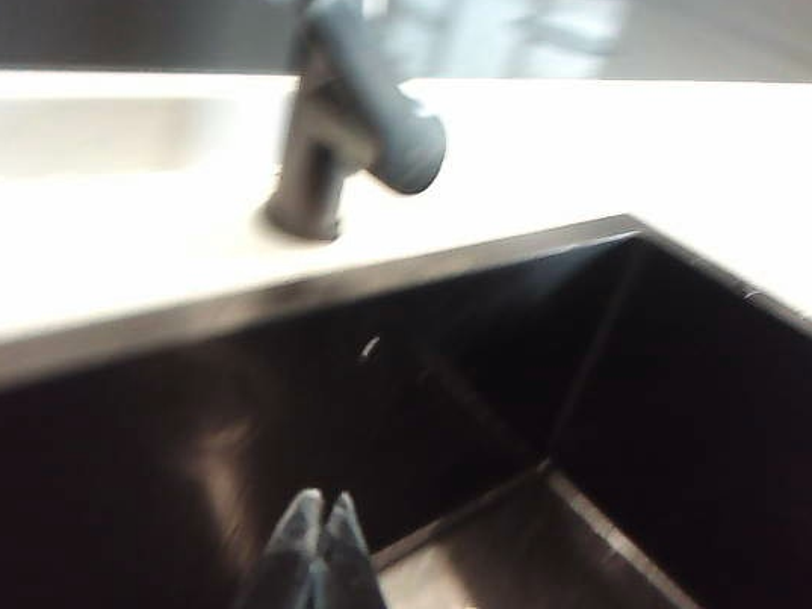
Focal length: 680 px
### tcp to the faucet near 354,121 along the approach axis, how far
The remaining forward travel before the fingers are even with the faucet near 354,121 is 0.221 meters.

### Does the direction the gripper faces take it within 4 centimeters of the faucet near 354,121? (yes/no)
yes

